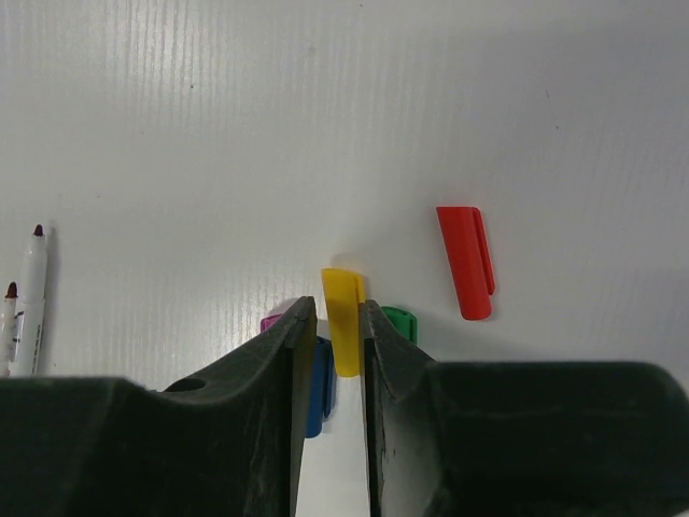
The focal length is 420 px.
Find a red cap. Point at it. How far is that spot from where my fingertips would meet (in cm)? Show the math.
Where the fingertips would meet: at (343, 303), depth ≈ 14.9 cm
Red cap: at (463, 231), depth ≈ 14.3 cm
Forward = object depth - fingertip depth = 14.3 - 14.9 = -0.6 cm
Right of the fingertips ≈ 4.1 cm
Down from the fingertips ≈ -2.5 cm
Distance = sqrt(forward^2 + right^2 + down^2) = sqrt((-0.6)^2 + 4.1^2 + (-2.5)^2) = 4.8 cm
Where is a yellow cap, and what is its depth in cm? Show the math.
Pixel: (342, 285)
Edge pixels: (340, 269), (356, 375)
Size in the image = sqrt((356 - 340)^2 + (375 - 269)^2) = 107 px
Real size ≈ 4.1 cm
Distance from the camera = focal length * real size / size in the image = 420 * 4.1 / 107 = 16.1 cm
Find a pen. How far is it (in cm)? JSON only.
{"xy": [34, 264], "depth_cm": 17.6}
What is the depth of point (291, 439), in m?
0.092
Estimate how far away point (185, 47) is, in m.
0.154
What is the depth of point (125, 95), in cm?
16.1
